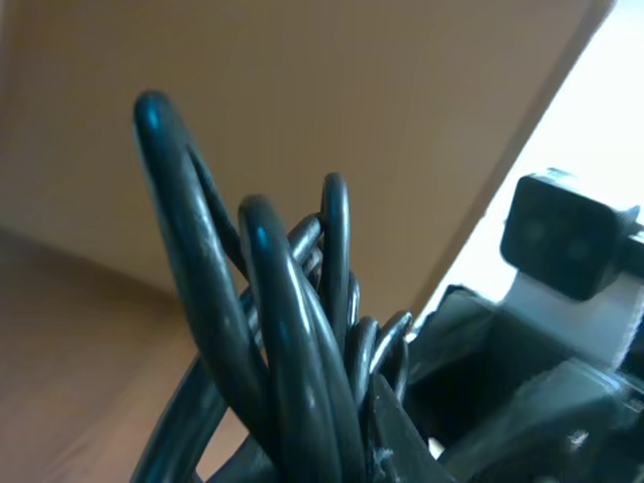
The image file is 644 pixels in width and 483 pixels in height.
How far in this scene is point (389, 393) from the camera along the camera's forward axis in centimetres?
8.1

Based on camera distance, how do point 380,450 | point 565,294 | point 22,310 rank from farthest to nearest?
point 22,310 → point 565,294 → point 380,450

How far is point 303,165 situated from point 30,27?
49.4 centimetres

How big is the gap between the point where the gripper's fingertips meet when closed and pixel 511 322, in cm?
11.1

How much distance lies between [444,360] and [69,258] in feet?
2.681

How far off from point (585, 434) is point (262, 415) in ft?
0.427

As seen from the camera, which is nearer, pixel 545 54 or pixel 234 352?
pixel 234 352

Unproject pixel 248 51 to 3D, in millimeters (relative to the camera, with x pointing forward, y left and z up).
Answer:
(718, 119, 311)

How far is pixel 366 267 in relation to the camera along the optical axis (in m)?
0.826

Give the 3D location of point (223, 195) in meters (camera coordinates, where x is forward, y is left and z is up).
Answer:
(0.794, 0.176, 0.083)

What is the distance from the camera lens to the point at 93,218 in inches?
32.20

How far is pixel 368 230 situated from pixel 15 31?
2.201 ft

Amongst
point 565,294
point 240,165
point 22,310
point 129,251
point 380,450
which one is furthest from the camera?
point 129,251

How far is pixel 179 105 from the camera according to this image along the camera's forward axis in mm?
750

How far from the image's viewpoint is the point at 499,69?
71.1cm

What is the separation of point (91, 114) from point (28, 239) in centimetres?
26.0

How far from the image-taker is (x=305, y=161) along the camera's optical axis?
77.0cm

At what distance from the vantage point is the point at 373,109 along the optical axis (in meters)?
0.738

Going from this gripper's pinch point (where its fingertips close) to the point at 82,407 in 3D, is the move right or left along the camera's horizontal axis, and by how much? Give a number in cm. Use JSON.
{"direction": "left", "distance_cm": 29.8}

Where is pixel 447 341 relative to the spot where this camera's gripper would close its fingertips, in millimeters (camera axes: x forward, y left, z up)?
(76, -46, -6)

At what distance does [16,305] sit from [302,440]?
2.443 ft

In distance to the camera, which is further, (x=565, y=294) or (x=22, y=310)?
(x=22, y=310)

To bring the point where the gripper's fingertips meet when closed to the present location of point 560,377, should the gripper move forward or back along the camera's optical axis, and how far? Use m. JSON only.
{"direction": "forward", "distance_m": 0.050}

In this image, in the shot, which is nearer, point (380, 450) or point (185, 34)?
point (380, 450)

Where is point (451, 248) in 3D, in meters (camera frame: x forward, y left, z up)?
(0.806, -0.243, -0.014)

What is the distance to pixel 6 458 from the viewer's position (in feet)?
1.506

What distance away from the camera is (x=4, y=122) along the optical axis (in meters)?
0.776
